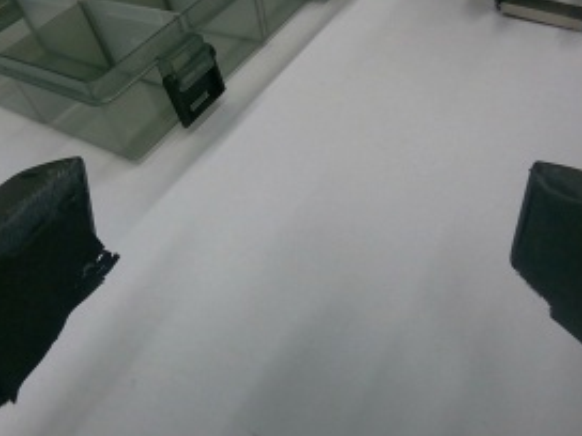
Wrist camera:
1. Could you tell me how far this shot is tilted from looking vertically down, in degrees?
39
